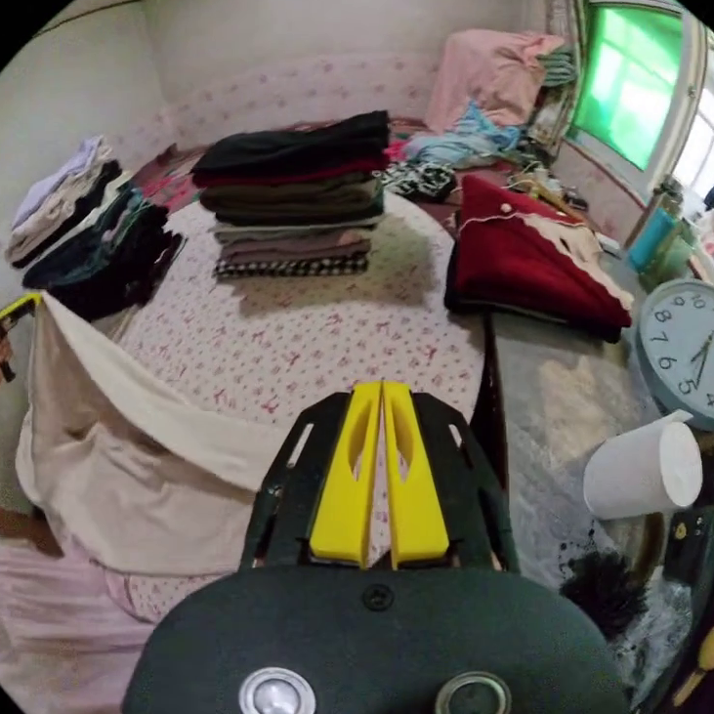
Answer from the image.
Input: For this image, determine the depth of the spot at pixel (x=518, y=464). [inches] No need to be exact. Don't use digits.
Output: Twelve inches
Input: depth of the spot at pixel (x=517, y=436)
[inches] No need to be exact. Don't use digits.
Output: Thirteen inches
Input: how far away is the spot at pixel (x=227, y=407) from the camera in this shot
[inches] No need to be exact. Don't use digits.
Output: Seventeen inches
